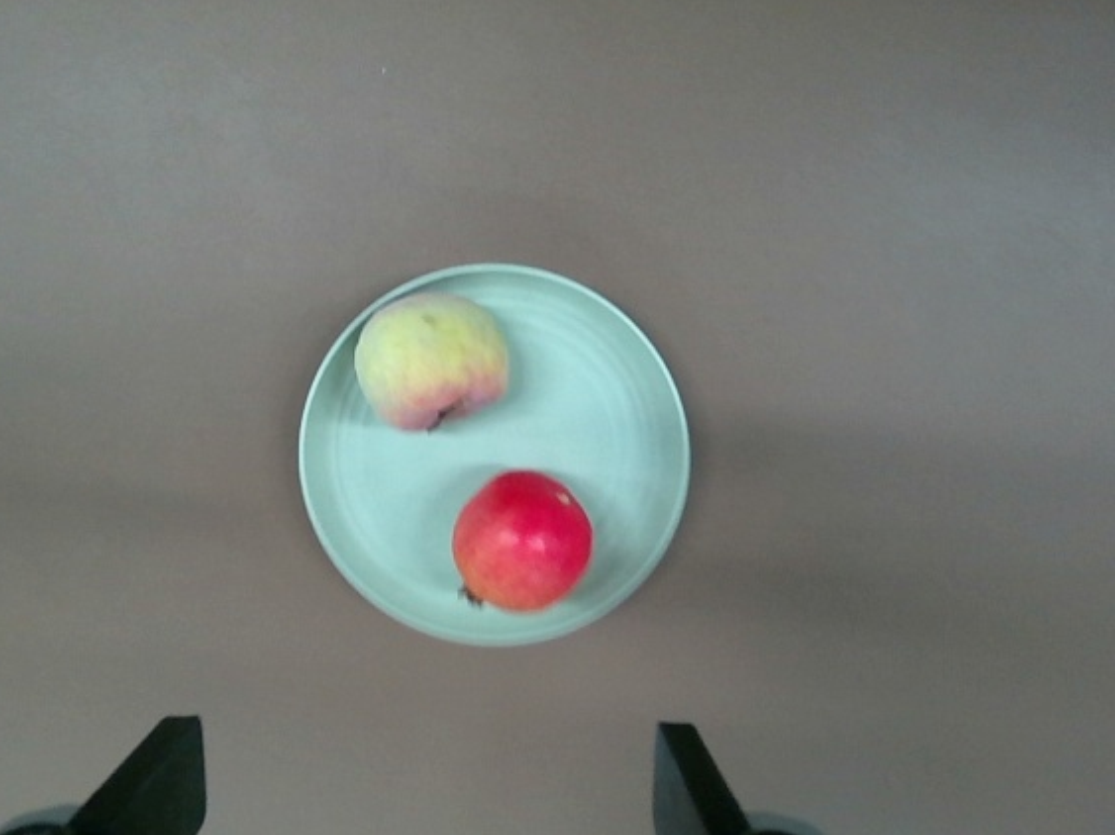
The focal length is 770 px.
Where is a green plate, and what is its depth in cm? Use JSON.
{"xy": [589, 416], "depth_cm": 45.6}
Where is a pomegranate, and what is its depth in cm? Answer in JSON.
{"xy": [523, 531], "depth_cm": 40.1}
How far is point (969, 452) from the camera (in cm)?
45.6
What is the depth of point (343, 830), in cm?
54.0
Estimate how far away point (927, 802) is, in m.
0.515
